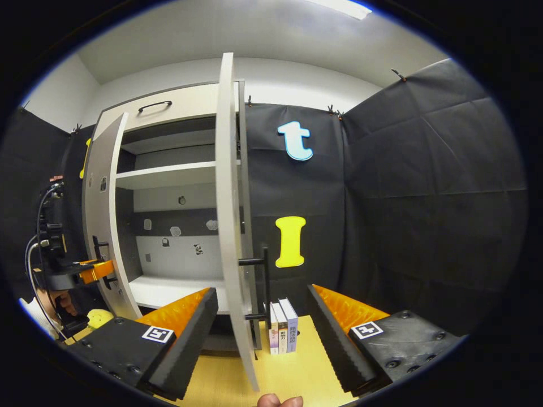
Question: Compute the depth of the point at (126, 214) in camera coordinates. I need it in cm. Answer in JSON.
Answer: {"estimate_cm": 57.3}

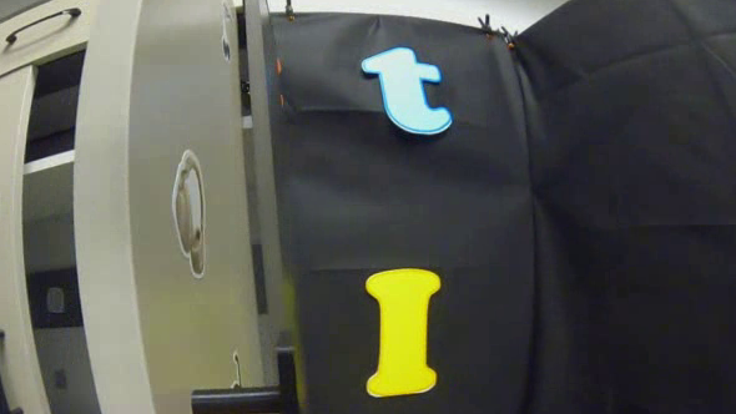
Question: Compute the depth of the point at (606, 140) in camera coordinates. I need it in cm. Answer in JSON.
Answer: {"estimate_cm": 74.0}

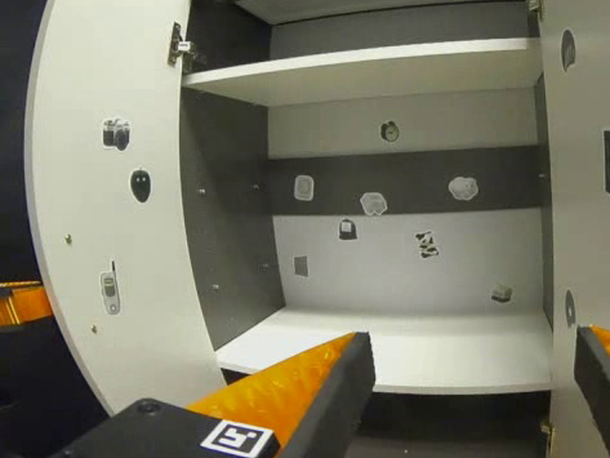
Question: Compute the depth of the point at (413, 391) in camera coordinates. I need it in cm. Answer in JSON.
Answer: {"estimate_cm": 49.5}

